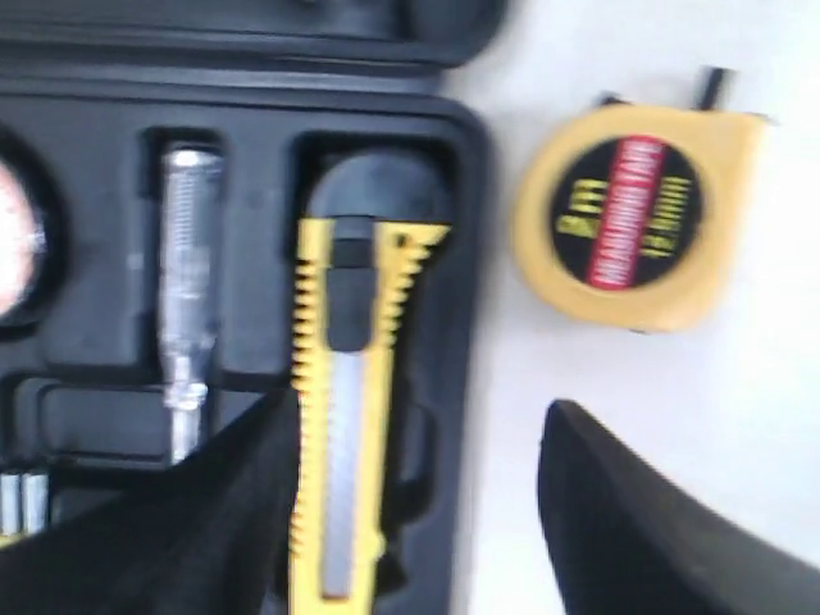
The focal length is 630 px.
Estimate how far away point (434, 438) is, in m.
0.178
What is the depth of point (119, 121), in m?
0.162
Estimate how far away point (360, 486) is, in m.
0.179
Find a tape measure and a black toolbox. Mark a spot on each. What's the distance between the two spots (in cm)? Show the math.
Tape measure: at (631, 204), depth ≈ 16.2 cm
Black toolbox: at (297, 83), depth ≈ 15.8 cm
Gap in the image plane ≈ 8.9 cm
Depth gap = 16.2 − 15.8 = 0.4 cm
Total distance = √(gap in the image plane² + depth gap²) = √(8.9² + 0.4²) = 8.9 cm
